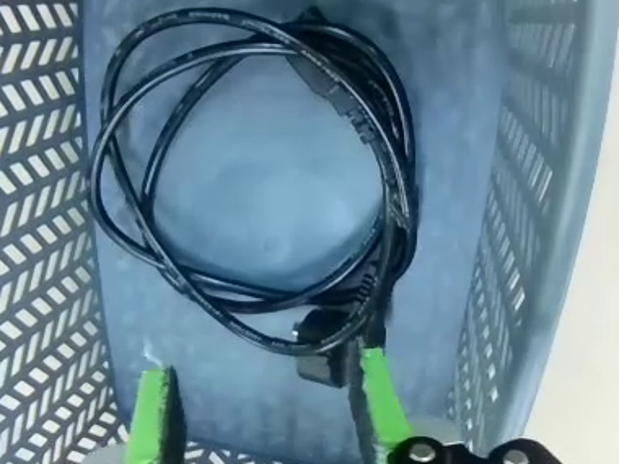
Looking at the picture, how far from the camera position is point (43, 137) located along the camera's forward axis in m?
0.257

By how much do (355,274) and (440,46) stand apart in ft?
0.363

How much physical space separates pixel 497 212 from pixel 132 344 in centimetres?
22.3

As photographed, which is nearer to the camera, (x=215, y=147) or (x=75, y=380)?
(x=215, y=147)

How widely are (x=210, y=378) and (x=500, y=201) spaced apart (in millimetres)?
196

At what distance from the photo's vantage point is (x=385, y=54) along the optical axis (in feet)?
0.796

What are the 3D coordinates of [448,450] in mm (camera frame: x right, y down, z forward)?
(27, 42, 107)

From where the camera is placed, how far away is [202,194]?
0.288m

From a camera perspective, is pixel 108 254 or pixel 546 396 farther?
pixel 108 254

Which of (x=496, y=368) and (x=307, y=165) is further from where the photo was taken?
(x=307, y=165)

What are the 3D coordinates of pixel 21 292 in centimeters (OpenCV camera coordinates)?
(-13.6, 2.8, 25.7)

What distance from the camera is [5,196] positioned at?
0.780ft

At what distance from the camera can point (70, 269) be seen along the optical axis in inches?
11.59

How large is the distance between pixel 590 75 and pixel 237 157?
0.185 meters

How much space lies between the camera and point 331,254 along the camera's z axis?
0.285 meters

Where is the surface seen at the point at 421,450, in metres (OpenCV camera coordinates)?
(0.021, 0.041, 0.105)

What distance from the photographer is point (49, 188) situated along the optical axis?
268 millimetres

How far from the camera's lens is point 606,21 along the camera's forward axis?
0.368 ft

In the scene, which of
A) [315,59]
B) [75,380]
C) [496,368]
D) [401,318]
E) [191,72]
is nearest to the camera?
[496,368]

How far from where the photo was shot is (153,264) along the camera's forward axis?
293 millimetres

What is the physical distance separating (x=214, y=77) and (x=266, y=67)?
0.079ft

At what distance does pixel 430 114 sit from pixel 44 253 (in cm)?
19.3

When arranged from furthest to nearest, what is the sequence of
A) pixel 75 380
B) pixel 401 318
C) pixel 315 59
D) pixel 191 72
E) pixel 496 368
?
pixel 75 380 > pixel 401 318 > pixel 191 72 > pixel 315 59 > pixel 496 368
